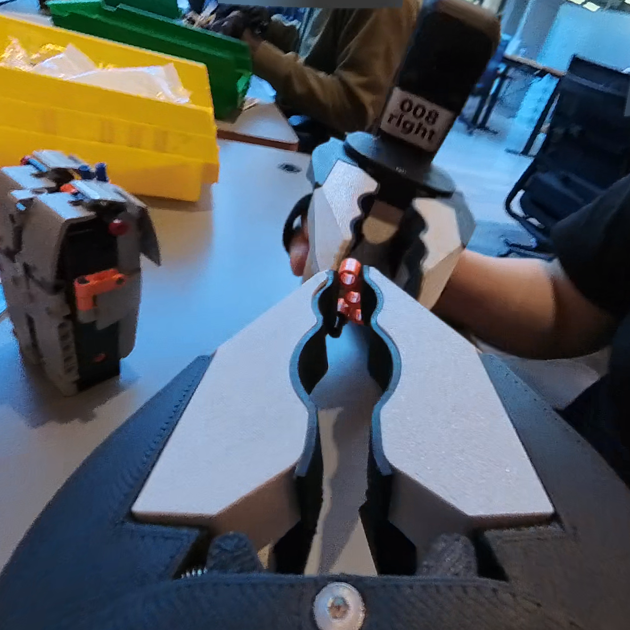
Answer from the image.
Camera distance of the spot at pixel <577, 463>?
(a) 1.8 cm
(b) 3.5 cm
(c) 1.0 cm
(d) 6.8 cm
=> d
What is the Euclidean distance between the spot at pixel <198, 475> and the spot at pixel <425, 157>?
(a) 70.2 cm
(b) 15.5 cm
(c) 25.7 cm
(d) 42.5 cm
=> c
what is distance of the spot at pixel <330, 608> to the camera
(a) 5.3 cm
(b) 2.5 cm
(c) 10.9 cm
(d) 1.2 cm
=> a
